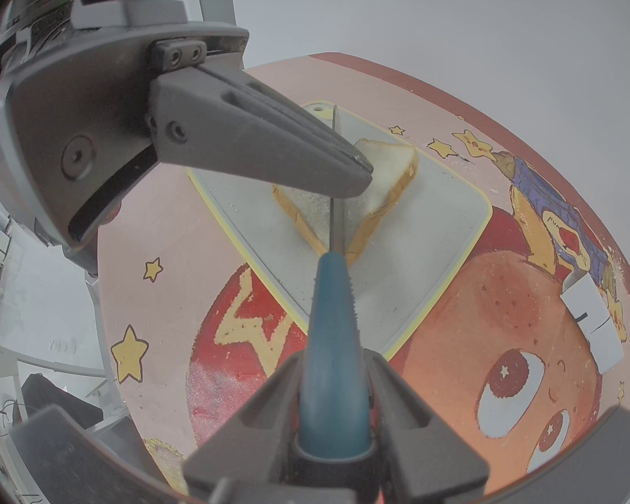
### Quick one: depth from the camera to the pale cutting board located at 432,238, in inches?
5.4

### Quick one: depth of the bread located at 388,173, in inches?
5.0

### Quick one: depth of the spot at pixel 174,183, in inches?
7.3

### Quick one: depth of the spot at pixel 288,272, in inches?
5.2

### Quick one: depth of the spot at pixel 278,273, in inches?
5.2

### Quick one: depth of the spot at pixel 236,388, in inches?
4.1

